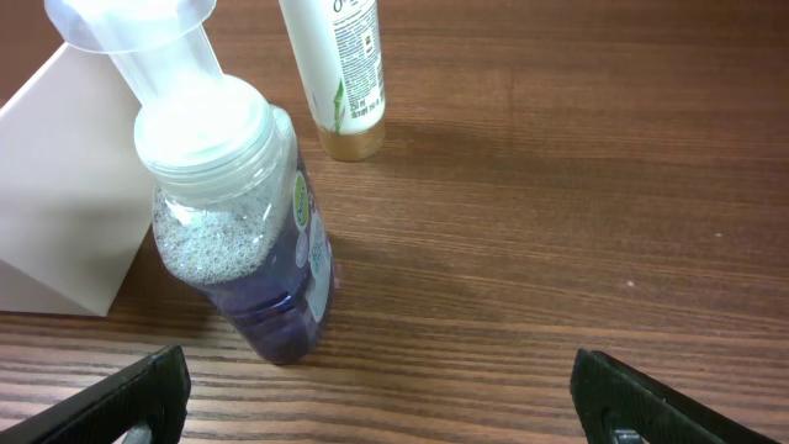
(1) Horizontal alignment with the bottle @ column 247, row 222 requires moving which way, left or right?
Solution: left
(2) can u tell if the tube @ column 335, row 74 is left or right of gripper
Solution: left
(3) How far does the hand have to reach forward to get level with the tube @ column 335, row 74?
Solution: 0.166 metres
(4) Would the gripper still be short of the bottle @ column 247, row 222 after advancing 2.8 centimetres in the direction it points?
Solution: yes
